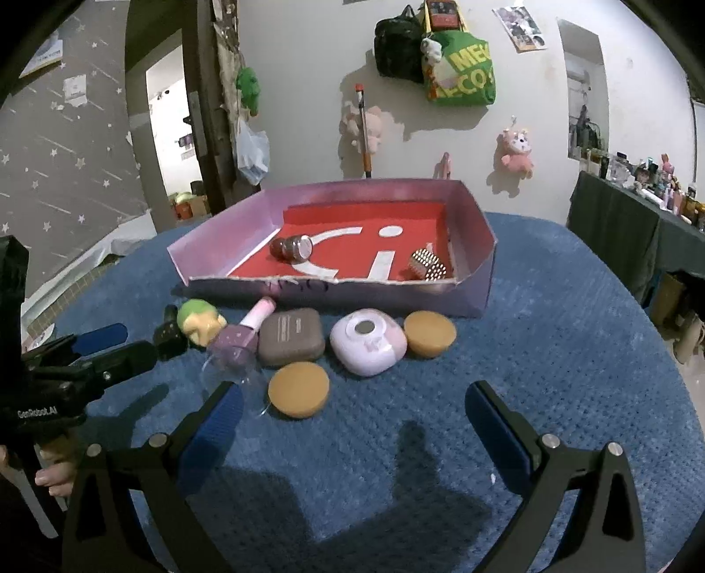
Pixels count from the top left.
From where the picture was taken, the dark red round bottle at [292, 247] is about 0.31 meters away.
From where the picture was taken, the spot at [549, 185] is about 1.03 meters away.
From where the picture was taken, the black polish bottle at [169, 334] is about 0.20 meters away.
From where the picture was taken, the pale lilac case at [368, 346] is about 0.16 meters away.
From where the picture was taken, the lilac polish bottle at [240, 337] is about 0.19 meters away.
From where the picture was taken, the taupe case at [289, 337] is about 0.19 meters away.
